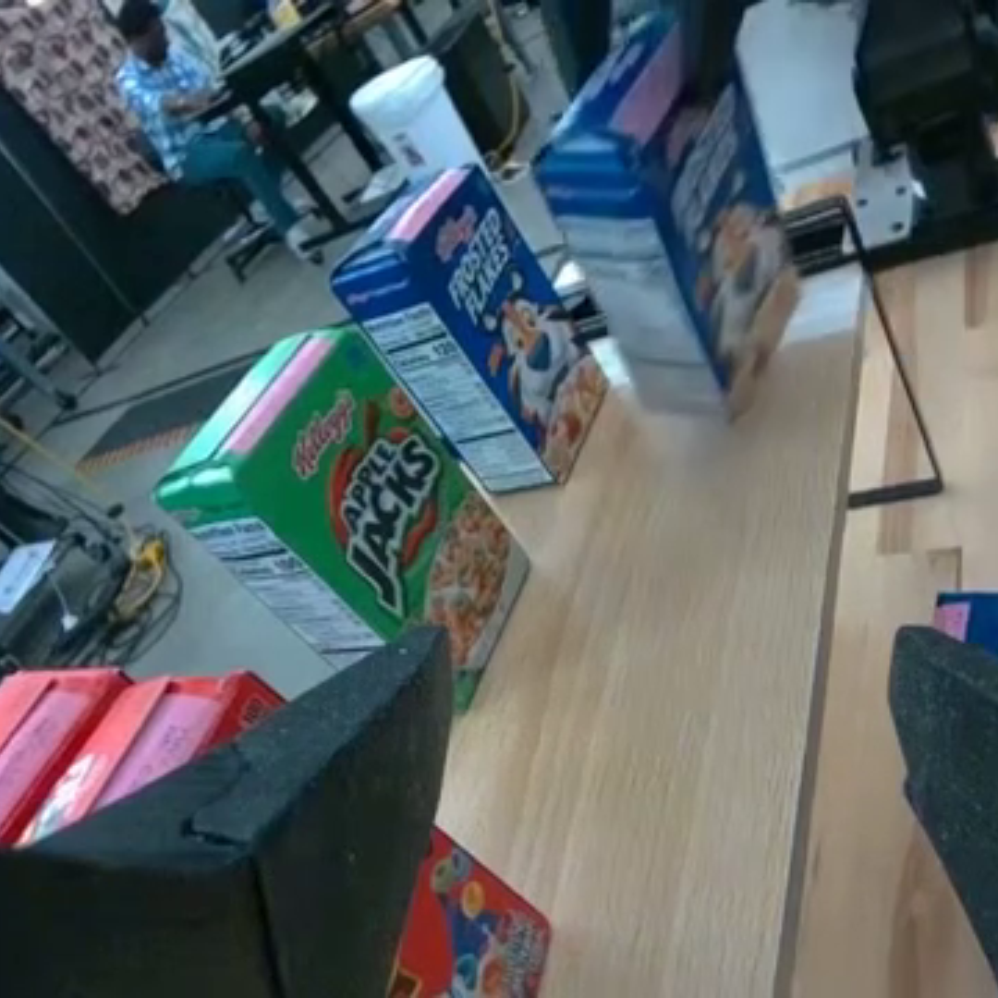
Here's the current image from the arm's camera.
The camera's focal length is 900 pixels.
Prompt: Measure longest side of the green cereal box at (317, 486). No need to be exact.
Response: ~5 in

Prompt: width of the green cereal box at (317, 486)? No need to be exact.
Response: ~3 in

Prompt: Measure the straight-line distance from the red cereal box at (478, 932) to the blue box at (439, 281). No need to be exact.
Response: ~9 in

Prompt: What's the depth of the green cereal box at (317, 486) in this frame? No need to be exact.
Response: ~11 in

